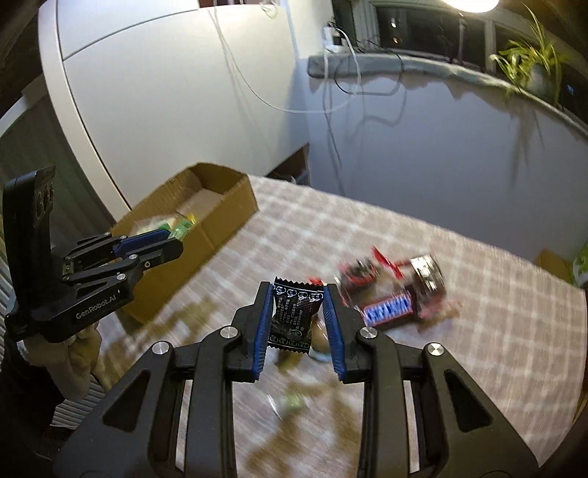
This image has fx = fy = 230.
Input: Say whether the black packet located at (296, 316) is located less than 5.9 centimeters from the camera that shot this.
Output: no
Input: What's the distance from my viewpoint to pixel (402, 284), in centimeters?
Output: Approximately 22.9 centimeters.
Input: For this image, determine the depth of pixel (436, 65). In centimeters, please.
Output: Pixel (436, 65) sits about 36.7 centimeters away.
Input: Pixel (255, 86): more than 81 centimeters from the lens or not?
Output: no
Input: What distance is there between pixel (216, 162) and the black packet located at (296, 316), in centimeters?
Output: About 49.6 centimeters.
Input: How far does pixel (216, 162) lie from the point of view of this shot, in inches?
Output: That's 20.5 inches.
